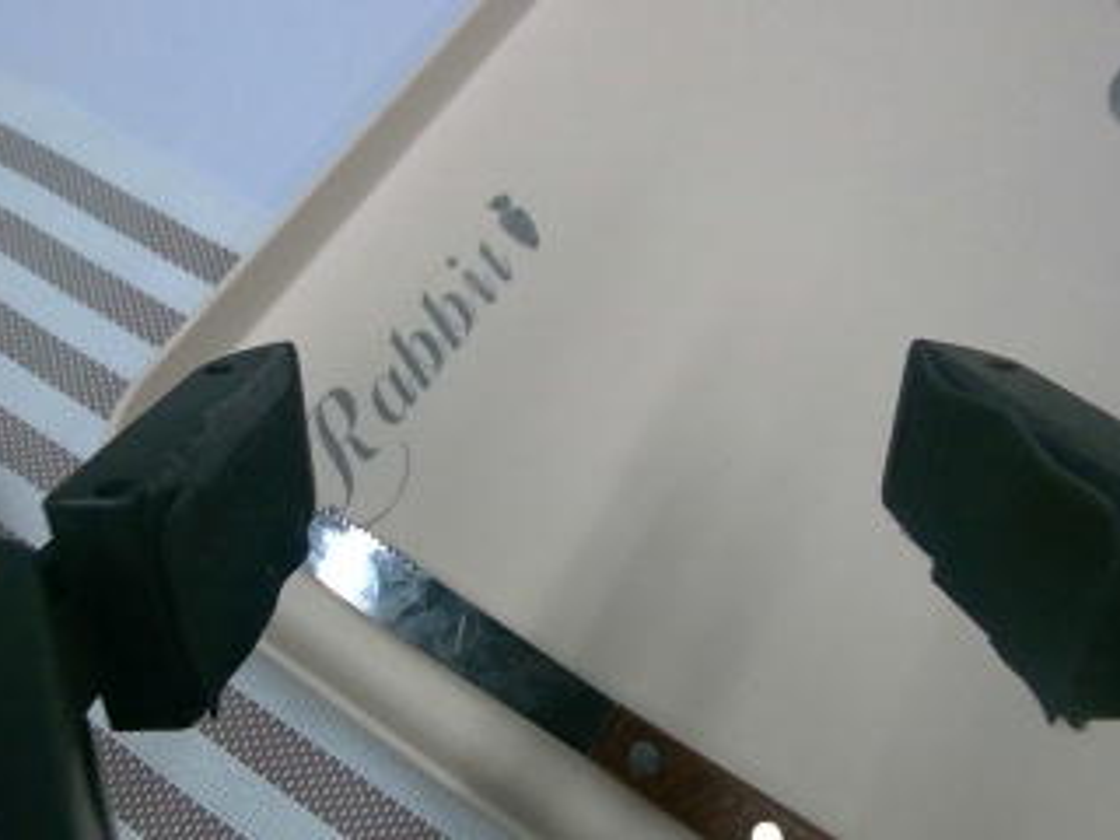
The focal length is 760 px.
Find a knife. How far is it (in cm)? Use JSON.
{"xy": [362, 568], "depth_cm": 17.3}
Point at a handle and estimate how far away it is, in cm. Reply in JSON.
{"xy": [701, 796], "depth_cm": 15.4}
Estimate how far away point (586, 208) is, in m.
0.21
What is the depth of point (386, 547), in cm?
17.5
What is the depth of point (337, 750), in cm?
16.4
